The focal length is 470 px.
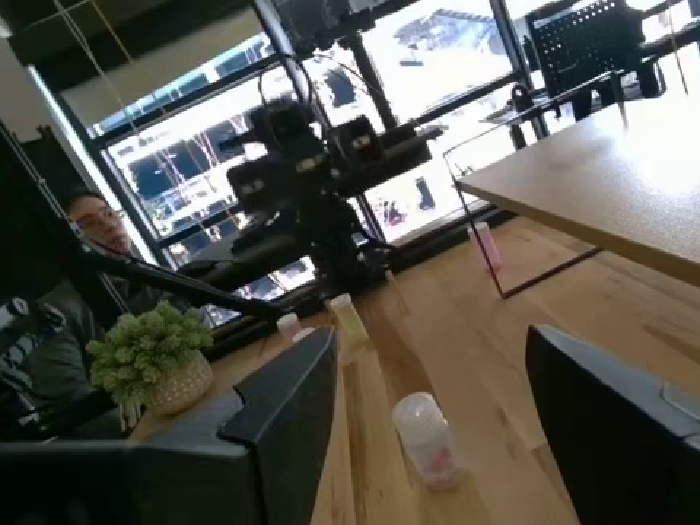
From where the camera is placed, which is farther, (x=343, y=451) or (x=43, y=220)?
(x=43, y=220)

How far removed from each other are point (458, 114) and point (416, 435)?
11.563ft

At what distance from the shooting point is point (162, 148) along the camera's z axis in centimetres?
329.8

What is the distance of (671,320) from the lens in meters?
0.357

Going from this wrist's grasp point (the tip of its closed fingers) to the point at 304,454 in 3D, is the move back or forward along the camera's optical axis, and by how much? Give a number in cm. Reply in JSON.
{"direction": "back", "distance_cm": 2.8}

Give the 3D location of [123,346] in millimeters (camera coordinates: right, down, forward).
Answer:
(-279, 104, 613)

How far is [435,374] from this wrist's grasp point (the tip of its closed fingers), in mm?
362

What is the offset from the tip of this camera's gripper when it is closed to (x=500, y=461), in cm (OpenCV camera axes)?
(8.3, 11.9, 21.0)

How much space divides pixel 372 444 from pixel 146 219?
11.010 ft

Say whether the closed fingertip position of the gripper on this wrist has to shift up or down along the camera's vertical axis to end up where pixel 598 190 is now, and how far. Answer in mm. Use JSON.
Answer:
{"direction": "up", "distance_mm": 64}

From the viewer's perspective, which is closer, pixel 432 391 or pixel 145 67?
pixel 432 391

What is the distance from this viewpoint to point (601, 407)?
72 millimetres

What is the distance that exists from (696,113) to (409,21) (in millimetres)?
3448

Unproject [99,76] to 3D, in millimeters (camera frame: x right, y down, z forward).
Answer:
(-1555, -1164, 3110)

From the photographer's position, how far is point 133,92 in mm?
3153

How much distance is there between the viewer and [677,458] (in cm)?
5.5

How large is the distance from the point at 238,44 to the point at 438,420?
129.16 inches

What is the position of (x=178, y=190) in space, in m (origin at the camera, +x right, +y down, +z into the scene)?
(-1.172, -0.498, 3.395)

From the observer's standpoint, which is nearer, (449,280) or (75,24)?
(449,280)

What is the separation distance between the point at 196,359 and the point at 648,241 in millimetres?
580

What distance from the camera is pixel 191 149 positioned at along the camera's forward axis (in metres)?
3.318

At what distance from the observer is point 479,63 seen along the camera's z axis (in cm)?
344.2

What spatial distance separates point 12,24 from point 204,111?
1.108 meters

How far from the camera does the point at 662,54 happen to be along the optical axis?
230.1cm

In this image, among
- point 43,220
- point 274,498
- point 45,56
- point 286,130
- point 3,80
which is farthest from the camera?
point 45,56

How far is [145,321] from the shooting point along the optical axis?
63.3cm

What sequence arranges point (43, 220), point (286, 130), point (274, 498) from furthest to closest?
point (43, 220)
point (286, 130)
point (274, 498)
